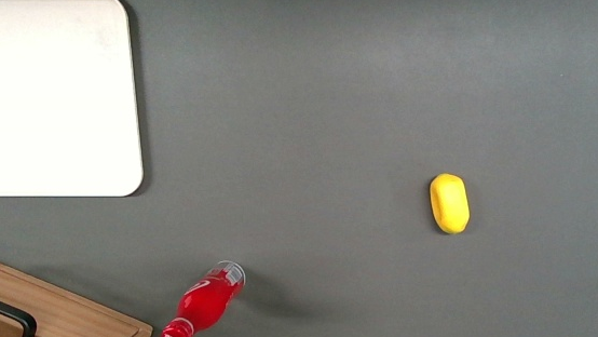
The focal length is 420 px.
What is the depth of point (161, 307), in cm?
62.2
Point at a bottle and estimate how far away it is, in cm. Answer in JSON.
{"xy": [206, 299], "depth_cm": 49.7}
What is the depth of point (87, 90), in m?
0.56
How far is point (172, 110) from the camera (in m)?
0.56
